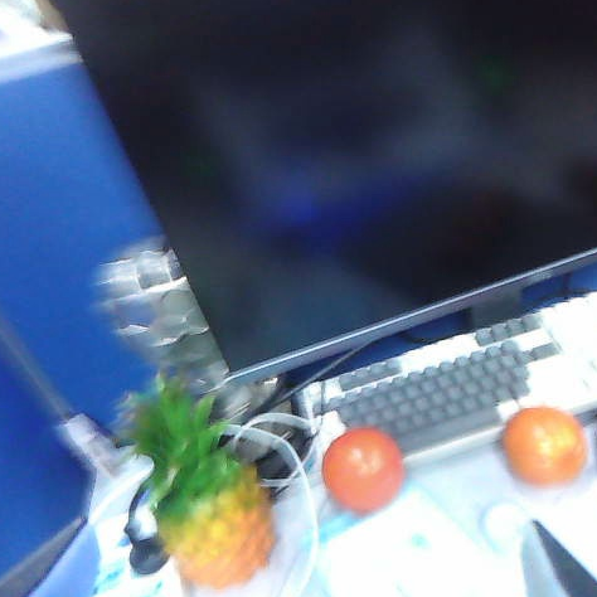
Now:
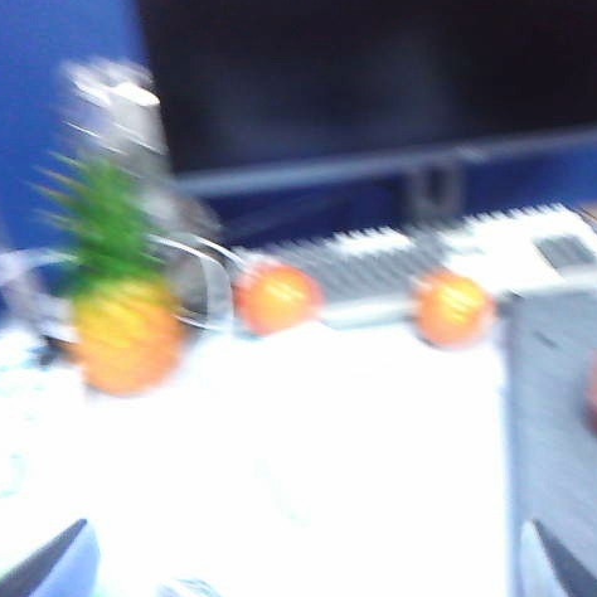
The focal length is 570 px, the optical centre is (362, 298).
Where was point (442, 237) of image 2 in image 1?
[512, 335]
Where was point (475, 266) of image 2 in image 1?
[552, 371]
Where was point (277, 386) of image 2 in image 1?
[382, 590]
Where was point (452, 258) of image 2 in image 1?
[527, 365]
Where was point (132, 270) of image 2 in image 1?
[212, 481]
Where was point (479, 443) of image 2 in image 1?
out of view
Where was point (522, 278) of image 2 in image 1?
out of view
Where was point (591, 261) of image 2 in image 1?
out of view
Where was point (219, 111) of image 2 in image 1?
[271, 300]
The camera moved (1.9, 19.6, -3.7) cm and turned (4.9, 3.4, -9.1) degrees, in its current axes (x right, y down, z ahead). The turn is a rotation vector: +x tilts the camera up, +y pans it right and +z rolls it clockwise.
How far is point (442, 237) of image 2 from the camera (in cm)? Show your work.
Same point in image 1: (512, 335)
Lens distortion: small
With the camera's turn undone = (512, 335) rotated by (-4.9, -3.4, 9.1) degrees = (466, 404)
Disparity in y = 404 - 237 = 167 px
Pixels from centre = 404 - 298 = 106 px
Depth = (focal length * move down - pixels from centre * move ahead) / disparity = (570 * 19.6 - 106 * (-3.7)) / 167 = (11172 - (-392.2)) / 167 = 11564.2 / 167 = 69.2 cm
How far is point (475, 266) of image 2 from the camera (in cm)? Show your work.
Same point in image 1: (552, 371)
Lens distortion: small
With the camera's turn undone = (552, 371) rotated by (-4.9, -3.4, 9.1) degrees = (500, 446)
Disparity in y = 446 - 266 = 180 px
Pixels from centre = 446 - 298 = 148 px
Depth = (focal length * move down - pixels from centre * move ahead) / disparity = (570 * 19.6 - 148 * (-3.7)) / 180 = (11172 - (-547.6)) / 180 = 11719.6 / 180 = 65.1 cm
